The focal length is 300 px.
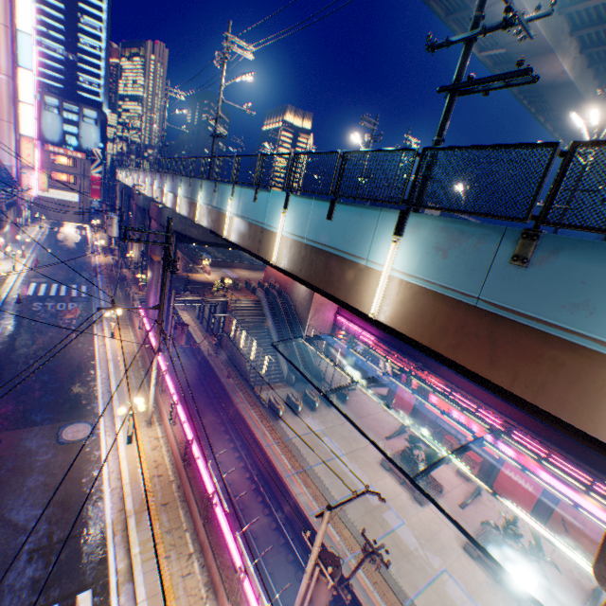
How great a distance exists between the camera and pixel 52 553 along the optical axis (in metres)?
9.35

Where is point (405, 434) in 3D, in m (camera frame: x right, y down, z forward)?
(9.71, 12.39, 28.62)

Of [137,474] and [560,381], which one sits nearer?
[560,381]

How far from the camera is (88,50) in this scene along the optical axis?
236 feet

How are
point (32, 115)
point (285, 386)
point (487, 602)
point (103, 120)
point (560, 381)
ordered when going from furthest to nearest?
point (103, 120)
point (32, 115)
point (285, 386)
point (487, 602)
point (560, 381)

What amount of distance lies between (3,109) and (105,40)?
59852mm

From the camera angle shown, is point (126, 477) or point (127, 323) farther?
point (127, 323)

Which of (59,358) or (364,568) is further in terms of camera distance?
(59,358)

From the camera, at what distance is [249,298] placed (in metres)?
36.8

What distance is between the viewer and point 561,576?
18641 millimetres

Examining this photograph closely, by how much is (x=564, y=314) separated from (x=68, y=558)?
14316 mm

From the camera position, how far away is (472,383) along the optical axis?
83.4ft

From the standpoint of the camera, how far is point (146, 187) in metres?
34.7

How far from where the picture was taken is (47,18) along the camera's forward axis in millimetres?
66688

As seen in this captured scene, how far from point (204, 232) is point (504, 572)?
91.0ft

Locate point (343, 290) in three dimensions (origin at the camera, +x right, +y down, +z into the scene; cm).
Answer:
(110, -35, 825)

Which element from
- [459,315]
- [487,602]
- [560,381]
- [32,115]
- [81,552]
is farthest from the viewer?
[32,115]

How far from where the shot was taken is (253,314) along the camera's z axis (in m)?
35.5

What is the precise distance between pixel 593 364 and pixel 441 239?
304 cm

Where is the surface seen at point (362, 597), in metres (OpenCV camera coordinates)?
(2.98, 14.79, 15.24)

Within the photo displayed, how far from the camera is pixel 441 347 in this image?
5973 millimetres

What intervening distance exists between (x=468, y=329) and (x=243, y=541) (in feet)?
62.4

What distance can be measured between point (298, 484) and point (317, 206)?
19.2 meters
